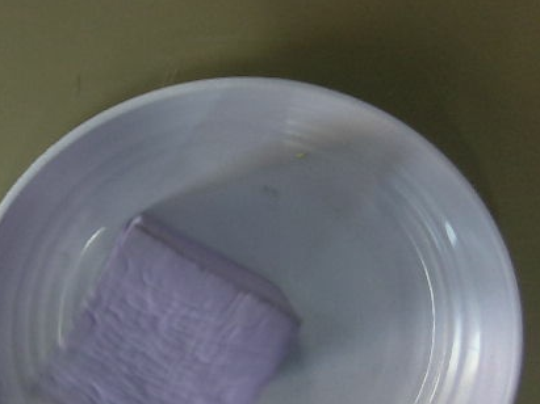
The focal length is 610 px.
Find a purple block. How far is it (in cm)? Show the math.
Position in the image: (178, 341)
Edges: (86, 304), (255, 400)
Size in the image = √((255 − 86)² + (400 − 304)²) = 194 px
Physical size ≈ 7.9 cm
Depth = focal length × physical size ÷ size in the image = 610 × 7.9 ÷ 194 = 24.8 cm
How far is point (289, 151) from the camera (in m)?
0.218
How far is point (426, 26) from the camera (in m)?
0.215
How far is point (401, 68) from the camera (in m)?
0.218
